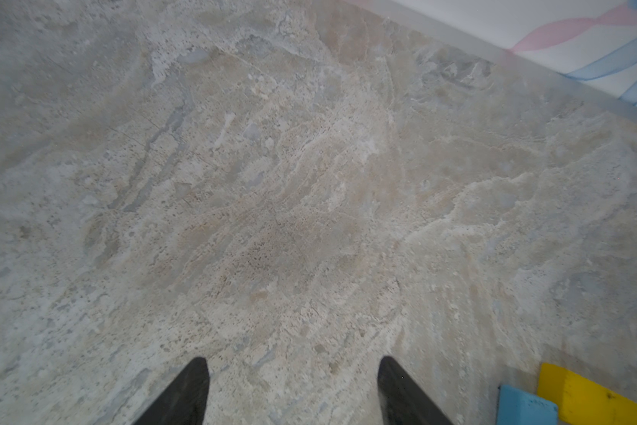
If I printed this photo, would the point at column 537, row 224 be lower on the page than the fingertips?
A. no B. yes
A

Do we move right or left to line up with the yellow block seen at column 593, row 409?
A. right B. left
A

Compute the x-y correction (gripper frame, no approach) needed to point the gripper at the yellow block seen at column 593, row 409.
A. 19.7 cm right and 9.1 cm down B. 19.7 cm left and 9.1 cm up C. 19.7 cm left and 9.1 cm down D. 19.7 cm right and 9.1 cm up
A

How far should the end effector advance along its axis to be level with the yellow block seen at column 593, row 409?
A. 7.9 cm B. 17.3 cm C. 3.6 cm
C

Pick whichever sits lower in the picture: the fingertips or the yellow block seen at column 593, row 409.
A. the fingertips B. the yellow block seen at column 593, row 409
B

